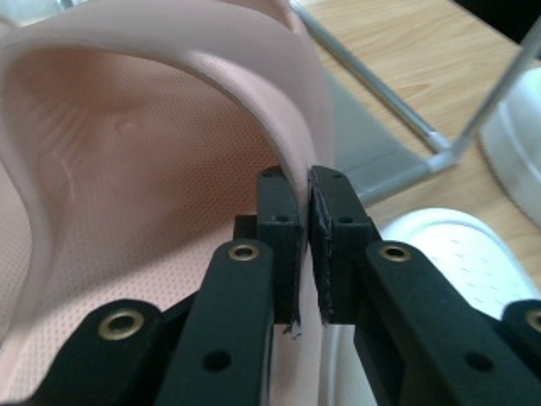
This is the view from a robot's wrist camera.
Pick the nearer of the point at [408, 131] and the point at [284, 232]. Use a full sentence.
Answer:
Of the point at [408, 131] and the point at [284, 232], the one in front from the camera's view is the point at [284, 232].
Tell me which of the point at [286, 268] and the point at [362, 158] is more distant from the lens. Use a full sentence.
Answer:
Between the point at [286, 268] and the point at [362, 158], the object deeper in the scene is the point at [362, 158].
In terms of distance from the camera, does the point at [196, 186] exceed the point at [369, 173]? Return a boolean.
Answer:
false
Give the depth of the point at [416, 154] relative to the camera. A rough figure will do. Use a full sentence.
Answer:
The photo places the point at [416, 154] at a depth of 27cm.
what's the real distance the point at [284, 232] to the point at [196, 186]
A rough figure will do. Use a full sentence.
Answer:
The segment joining the point at [284, 232] and the point at [196, 186] has a length of 10cm.
